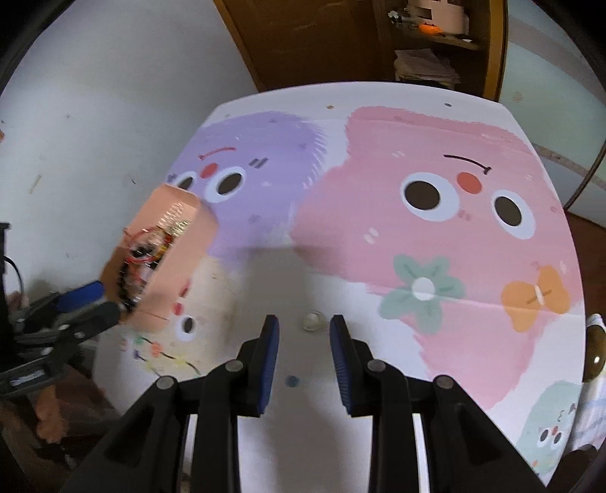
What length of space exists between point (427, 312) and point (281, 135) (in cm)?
31.0

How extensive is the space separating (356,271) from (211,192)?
0.23 m

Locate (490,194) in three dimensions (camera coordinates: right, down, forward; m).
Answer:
(0.216, -0.077, 0.195)

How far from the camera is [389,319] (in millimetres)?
177

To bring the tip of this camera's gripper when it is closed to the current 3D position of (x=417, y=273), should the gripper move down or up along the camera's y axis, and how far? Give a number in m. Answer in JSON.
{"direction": "up", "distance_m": 0.026}

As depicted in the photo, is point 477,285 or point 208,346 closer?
point 477,285

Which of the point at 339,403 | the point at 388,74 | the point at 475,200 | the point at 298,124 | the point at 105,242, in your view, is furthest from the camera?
the point at 388,74

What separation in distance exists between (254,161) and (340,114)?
0.16 meters

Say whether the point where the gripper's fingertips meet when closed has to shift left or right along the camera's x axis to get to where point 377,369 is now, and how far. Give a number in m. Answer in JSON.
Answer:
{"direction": "right", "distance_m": 0.026}

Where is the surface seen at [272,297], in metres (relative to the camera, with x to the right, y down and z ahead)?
(-0.029, 0.033, 0.212)

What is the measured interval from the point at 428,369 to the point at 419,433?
5.8 cm

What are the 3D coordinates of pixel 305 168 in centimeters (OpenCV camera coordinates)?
(0.3, -11.5, 27.2)

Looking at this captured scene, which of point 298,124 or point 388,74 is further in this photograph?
point 388,74

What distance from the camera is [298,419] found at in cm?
16.0

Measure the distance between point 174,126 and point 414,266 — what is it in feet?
3.55

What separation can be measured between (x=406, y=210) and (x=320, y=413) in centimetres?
20.3

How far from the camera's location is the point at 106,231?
23.48 inches

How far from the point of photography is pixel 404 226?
20.8 centimetres

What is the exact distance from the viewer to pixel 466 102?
0.886 feet

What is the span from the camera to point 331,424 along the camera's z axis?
0.15 meters

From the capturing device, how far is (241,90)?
1.13 m

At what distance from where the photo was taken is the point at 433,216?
0.668ft

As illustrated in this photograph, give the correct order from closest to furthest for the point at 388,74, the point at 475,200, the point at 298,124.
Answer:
the point at 475,200 → the point at 298,124 → the point at 388,74

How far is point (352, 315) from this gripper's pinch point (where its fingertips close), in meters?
0.07

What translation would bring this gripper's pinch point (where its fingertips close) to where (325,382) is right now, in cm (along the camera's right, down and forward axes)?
(1.6, 6.1, 4.0)

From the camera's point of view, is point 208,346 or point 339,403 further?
point 208,346

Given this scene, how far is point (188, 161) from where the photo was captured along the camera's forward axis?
36.3 cm
